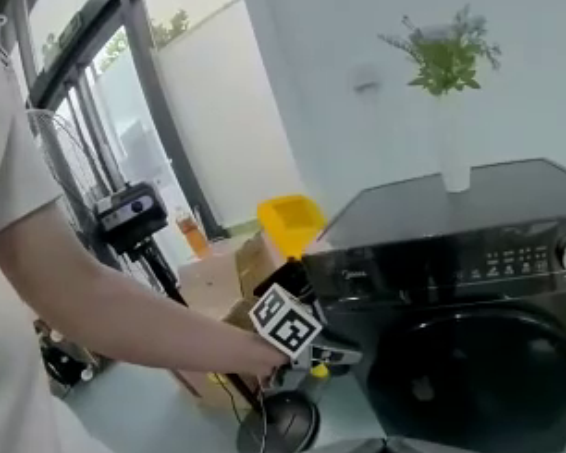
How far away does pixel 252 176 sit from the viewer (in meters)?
1.799

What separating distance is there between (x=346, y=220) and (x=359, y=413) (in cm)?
88.7

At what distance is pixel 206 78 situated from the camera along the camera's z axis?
5.675ft

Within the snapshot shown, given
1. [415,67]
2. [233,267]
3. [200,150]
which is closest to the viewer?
[415,67]

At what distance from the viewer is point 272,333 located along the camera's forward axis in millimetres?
387

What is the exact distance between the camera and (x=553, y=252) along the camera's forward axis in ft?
0.973

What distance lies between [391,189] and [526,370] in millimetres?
587

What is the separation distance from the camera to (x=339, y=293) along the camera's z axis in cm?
52.5

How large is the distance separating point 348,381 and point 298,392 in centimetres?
25.3

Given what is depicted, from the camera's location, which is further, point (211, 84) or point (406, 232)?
point (211, 84)

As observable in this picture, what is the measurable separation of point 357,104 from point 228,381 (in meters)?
1.309

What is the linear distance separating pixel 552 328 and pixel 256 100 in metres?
1.670

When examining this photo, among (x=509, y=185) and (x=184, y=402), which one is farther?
(x=184, y=402)

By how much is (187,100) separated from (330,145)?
3.682 ft

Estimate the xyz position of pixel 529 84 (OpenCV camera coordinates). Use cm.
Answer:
(78.5, -57.3, 73.6)

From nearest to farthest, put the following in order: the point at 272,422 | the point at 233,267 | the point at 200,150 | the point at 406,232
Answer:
the point at 406,232
the point at 272,422
the point at 233,267
the point at 200,150

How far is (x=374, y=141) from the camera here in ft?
3.564

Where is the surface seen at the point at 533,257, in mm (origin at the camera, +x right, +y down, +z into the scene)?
(370, 26, 315)

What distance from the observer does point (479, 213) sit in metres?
0.397

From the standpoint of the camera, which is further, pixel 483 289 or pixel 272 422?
pixel 272 422

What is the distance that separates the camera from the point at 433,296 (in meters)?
0.420

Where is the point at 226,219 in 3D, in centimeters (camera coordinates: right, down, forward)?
(-38.0, -5.4, 203.2)

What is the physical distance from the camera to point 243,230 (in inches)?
77.89
